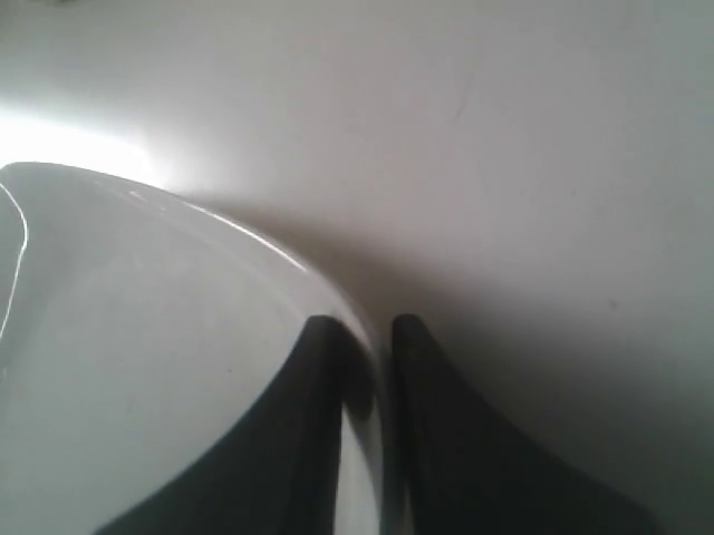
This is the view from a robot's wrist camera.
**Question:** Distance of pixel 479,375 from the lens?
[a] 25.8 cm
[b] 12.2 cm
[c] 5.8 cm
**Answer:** [b] 12.2 cm

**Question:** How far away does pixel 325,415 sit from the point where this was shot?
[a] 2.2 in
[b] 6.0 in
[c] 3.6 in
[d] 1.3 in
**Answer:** [c] 3.6 in

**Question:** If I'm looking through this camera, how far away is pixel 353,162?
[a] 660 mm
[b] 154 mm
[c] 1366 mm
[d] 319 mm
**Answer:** [b] 154 mm

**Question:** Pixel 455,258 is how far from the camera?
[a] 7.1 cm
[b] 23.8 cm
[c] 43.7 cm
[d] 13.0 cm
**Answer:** [d] 13.0 cm

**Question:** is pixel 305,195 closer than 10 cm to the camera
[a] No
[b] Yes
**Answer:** [a] No

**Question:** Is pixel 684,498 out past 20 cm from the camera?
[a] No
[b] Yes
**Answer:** [a] No

